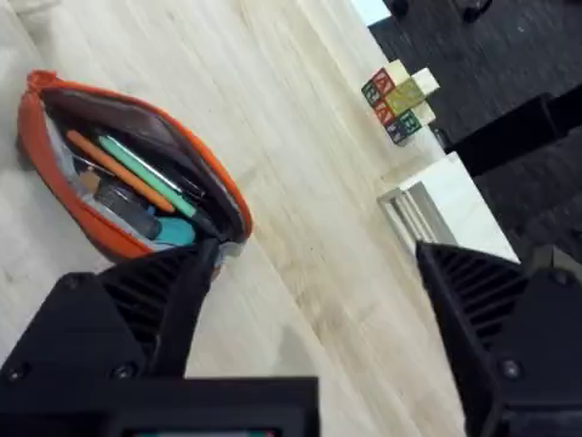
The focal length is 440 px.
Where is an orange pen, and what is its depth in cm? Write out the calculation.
Position in the image: (83, 143)
Endpoints: (67, 132), (172, 210)
Size in the image = √((172 - 67)² + (210 - 132)²) = 131 px
Actual size ≈ 11.3 cm
Depth = focal length × actual size / size in the image = 440 × 11.3 / 131 = 38.0 cm
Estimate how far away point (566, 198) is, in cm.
218.5
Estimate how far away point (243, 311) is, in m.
0.463
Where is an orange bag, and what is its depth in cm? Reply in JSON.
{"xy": [58, 101], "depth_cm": 37.0}
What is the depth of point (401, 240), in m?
0.568
